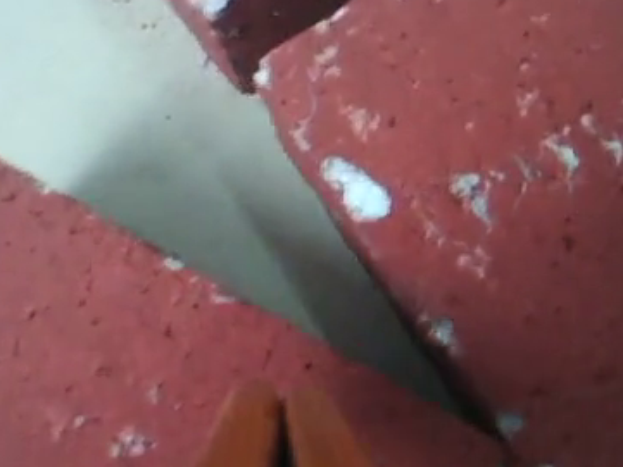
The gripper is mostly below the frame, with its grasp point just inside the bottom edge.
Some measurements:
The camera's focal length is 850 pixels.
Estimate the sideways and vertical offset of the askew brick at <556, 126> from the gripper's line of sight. right by 4.9 centimeters, then up by 3.5 centimeters
